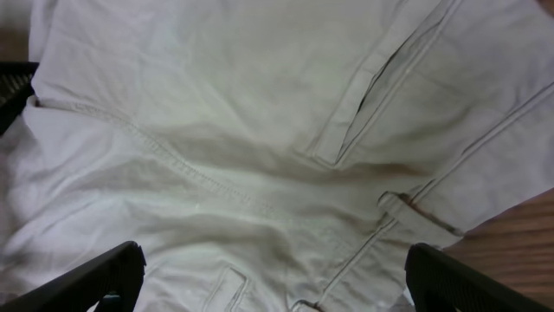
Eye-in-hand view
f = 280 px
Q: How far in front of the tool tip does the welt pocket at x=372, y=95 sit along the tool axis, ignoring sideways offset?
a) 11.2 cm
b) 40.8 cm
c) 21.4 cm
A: a
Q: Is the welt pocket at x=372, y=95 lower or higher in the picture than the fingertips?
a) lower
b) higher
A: b
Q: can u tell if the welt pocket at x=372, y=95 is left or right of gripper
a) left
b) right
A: b
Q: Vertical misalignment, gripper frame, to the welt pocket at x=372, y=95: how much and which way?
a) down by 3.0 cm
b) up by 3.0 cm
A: b
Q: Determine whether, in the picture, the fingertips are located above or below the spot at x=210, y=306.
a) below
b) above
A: b
